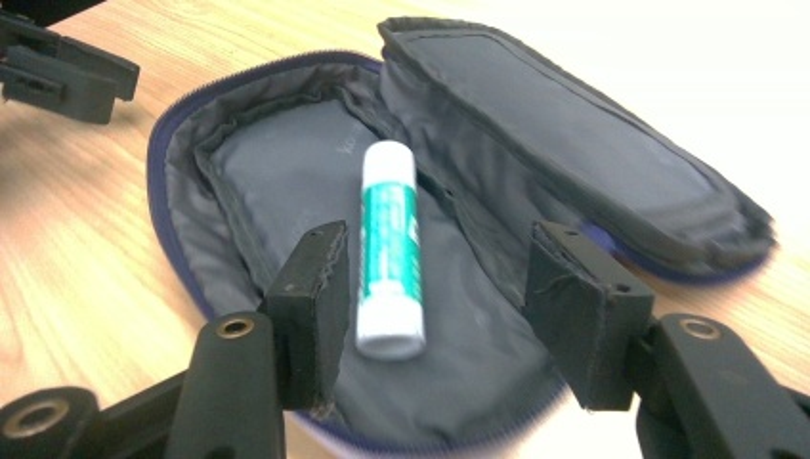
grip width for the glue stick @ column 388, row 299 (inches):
0.9
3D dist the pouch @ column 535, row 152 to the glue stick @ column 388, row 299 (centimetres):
8.3
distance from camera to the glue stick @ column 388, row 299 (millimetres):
152
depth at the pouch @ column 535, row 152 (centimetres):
16.7
